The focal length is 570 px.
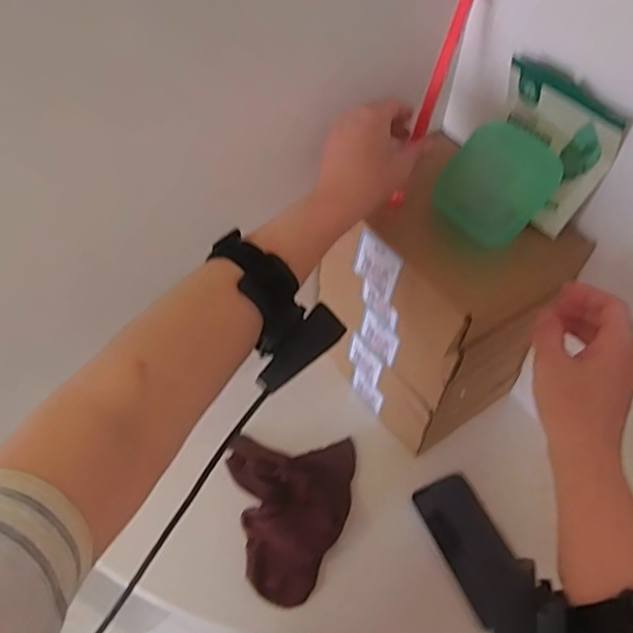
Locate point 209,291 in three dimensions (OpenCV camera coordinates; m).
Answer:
(-0.063, -0.015, 0.334)

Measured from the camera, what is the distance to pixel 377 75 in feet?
1.781

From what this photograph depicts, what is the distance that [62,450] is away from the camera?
11.52 inches

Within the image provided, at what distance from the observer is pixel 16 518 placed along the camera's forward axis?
24.4 cm

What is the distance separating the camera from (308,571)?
1.824 feet

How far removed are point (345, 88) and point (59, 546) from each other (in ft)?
1.486

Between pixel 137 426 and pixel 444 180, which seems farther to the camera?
pixel 444 180

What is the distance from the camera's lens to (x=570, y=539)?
33.0 cm

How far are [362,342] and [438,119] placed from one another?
0.250 metres

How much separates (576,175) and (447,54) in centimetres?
15.0

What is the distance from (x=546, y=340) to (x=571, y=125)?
0.687ft

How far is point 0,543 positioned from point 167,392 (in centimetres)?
11.1

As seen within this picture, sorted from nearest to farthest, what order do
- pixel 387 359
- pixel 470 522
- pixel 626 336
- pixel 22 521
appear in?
pixel 22 521 < pixel 626 336 < pixel 387 359 < pixel 470 522

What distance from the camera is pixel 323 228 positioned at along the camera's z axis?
0.391 meters

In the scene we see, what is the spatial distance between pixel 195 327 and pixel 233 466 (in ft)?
1.113

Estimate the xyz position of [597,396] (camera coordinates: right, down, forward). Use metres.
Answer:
(0.175, 0.050, 0.354)

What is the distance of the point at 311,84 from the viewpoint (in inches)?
20.57

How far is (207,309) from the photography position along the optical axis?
33.2 centimetres

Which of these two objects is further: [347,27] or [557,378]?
[347,27]

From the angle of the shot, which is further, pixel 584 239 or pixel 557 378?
pixel 584 239

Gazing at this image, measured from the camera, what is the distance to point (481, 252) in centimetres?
46.8

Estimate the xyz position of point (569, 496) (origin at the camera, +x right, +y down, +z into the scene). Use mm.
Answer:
(151, 108, 338)

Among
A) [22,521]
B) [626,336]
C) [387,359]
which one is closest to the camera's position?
[22,521]
